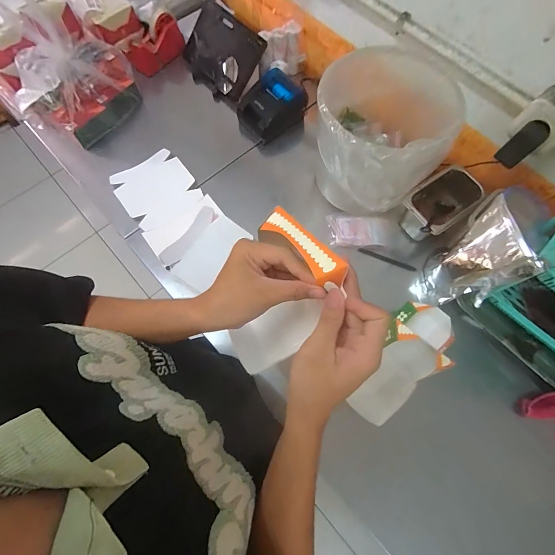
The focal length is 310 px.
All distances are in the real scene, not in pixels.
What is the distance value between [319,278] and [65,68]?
857 millimetres

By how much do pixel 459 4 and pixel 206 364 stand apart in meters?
0.809

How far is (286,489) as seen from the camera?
1.016 ft

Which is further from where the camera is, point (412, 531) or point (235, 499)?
point (412, 531)

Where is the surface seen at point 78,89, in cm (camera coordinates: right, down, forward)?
(-48.9, -46.2, 76.4)

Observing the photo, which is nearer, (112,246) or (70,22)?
(70,22)

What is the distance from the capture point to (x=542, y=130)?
1.722 ft

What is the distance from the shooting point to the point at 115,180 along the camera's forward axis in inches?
29.99

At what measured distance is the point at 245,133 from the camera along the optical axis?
87.0 cm

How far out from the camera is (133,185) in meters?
0.765

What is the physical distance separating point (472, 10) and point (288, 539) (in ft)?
2.694

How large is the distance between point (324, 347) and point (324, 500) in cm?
110.0

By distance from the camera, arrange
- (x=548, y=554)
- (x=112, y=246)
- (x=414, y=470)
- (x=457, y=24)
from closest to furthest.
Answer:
(x=457, y=24)
(x=548, y=554)
(x=414, y=470)
(x=112, y=246)

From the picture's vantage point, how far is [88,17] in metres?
0.796

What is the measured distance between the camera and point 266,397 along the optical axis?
587 mm

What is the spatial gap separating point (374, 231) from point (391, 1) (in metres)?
0.455

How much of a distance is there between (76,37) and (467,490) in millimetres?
1551

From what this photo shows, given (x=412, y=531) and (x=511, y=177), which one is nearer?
(x=511, y=177)

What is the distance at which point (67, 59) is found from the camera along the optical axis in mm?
734

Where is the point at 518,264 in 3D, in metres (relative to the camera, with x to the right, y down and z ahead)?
(0.397, -0.022, 0.512)

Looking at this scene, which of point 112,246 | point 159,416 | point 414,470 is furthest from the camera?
point 112,246

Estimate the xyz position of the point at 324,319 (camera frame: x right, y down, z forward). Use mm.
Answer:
(43, 39, 288)

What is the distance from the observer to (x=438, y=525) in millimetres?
840
